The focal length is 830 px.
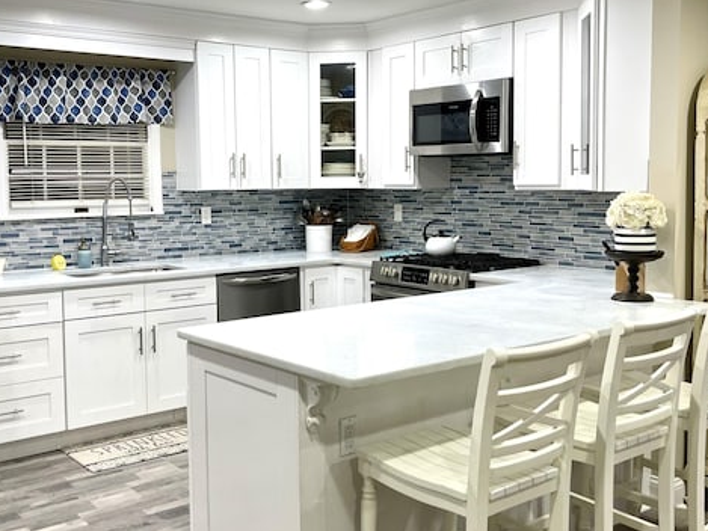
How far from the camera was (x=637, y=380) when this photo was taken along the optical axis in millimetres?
2763

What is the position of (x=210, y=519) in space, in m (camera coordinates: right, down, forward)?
(-0.47, 0.83, 2.73)

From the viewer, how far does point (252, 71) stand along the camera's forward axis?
5.19 metres

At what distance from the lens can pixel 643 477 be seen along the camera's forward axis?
3.60 metres

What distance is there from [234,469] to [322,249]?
10.5 feet

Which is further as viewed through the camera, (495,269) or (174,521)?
(495,269)

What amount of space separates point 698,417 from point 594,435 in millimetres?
501

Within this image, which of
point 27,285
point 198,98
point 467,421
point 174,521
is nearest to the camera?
point 467,421

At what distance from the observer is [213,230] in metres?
5.50

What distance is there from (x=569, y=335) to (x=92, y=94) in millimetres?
3366

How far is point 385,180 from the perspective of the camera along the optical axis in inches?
209

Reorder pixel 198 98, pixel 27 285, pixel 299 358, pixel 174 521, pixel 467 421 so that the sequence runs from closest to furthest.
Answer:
pixel 299 358 → pixel 467 421 → pixel 174 521 → pixel 27 285 → pixel 198 98

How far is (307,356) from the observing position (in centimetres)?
230

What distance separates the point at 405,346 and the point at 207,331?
67 centimetres

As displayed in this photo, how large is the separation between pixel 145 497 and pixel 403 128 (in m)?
2.68

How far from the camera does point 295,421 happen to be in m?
2.32

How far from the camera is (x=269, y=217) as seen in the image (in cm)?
579

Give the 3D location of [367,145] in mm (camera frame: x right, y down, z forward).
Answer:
(87, -779, 5400)

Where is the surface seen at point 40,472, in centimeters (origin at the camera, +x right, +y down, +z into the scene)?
(-152, 100, 399)

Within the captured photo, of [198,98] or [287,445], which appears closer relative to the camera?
[287,445]

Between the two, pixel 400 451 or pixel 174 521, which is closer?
pixel 400 451

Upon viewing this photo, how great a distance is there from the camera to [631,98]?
12.1ft

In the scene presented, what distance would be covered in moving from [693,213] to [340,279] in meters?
2.28
